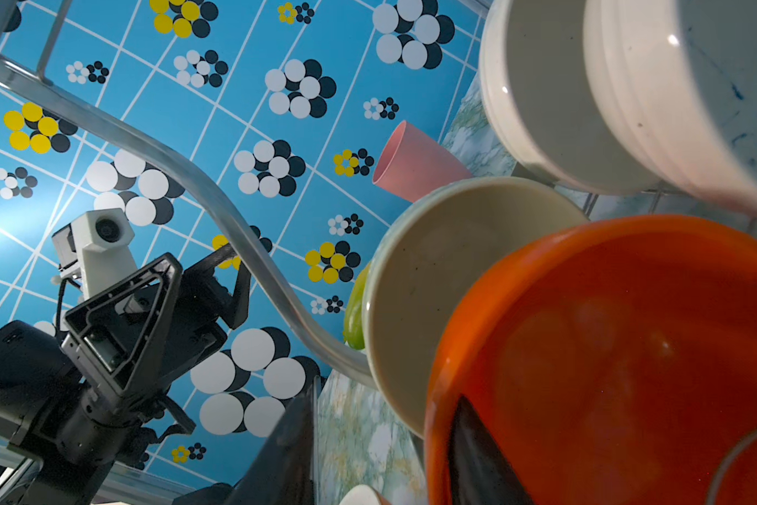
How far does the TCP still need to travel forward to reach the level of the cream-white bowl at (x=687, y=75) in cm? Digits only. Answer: 2.4
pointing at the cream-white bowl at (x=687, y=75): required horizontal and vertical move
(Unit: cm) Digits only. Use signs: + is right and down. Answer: [7.1, -7.5]
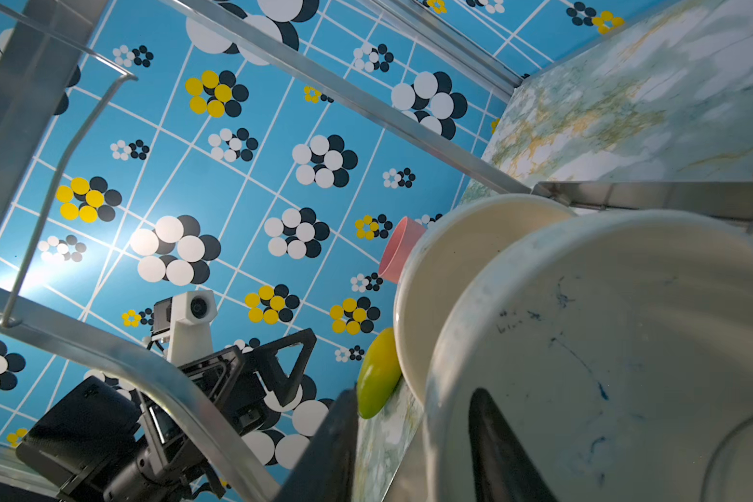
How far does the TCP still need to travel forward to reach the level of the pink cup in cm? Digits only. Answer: 27.8
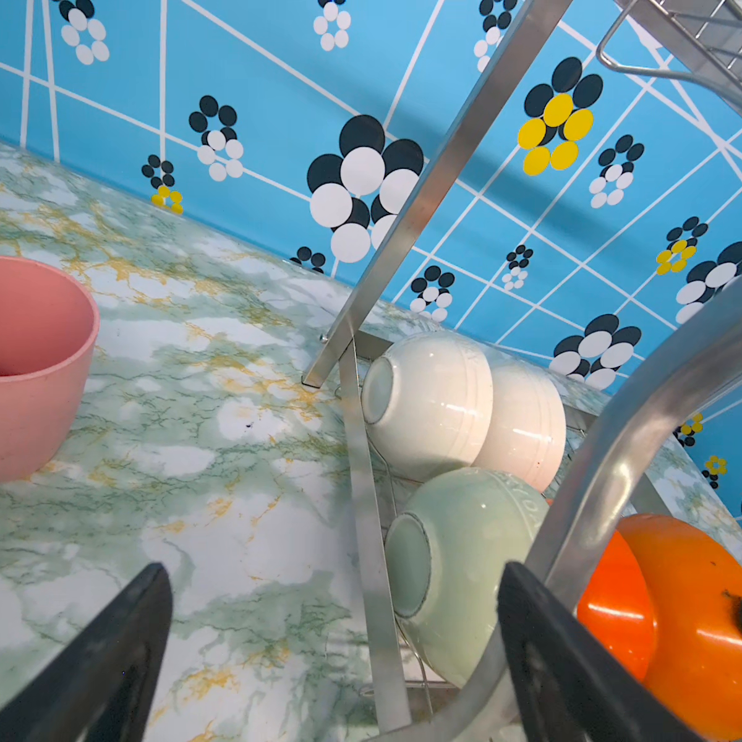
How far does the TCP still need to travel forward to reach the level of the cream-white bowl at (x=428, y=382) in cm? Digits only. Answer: 19.5
